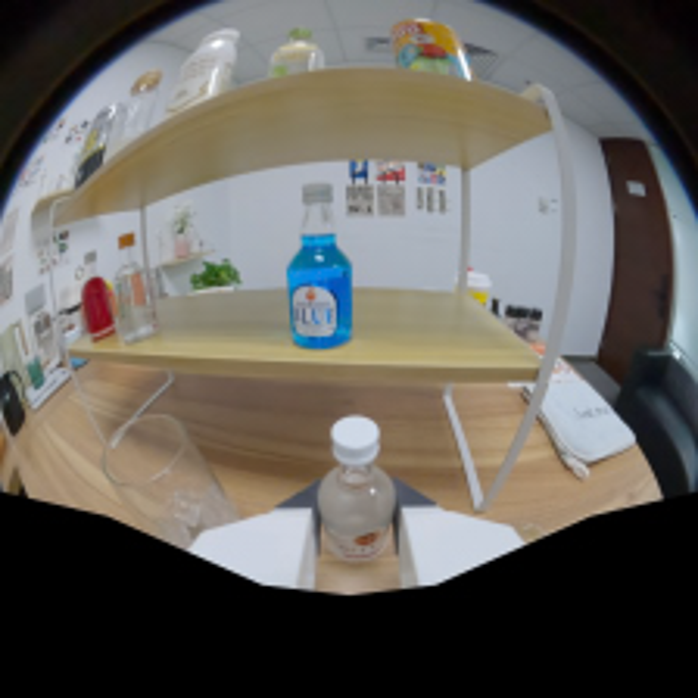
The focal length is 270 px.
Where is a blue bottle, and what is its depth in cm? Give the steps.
Position in the image: (319, 278)
Edges: (291, 266), (350, 266)
Span in the image = 350 − 291 = 59 px
Actual span ≈ 3.4 cm
Distance = focal length × actual span / span in the image = 270 × 3.4 / 59 = 15.6 cm
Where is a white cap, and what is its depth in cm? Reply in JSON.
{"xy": [353, 440], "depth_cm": 8.8}
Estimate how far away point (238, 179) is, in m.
1.662
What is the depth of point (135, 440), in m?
0.125
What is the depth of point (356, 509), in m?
0.095
